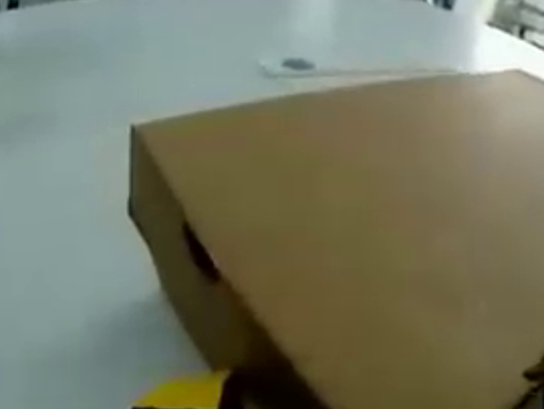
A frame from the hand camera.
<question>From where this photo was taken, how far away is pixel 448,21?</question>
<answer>36 inches.</answer>
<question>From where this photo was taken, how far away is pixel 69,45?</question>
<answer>21 inches.</answer>
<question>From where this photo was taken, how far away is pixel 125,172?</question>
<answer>12 inches.</answer>
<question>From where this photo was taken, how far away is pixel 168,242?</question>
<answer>6 inches.</answer>
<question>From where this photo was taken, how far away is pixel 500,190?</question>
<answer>5 inches.</answer>
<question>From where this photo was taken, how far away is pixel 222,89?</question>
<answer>17 inches.</answer>
